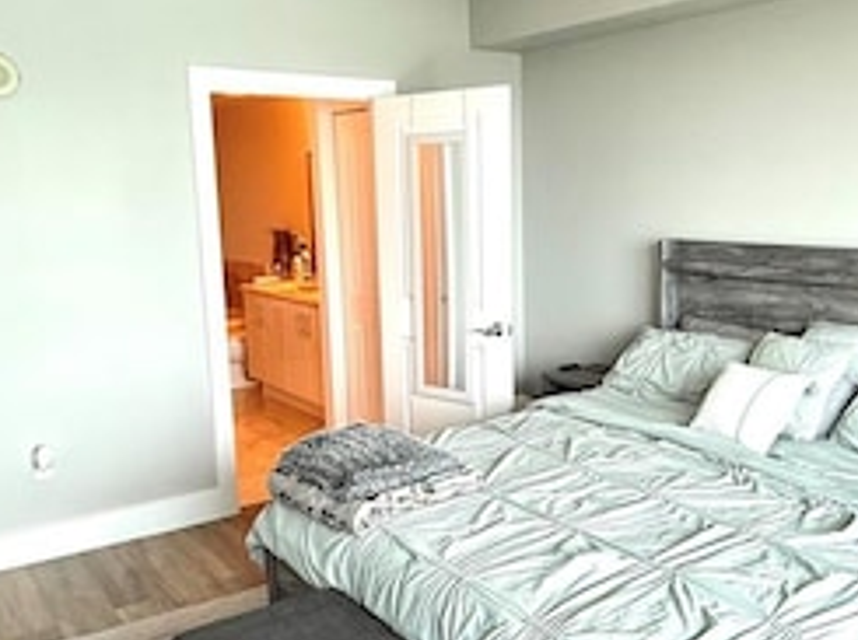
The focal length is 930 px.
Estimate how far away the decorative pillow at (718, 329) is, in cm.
397.6
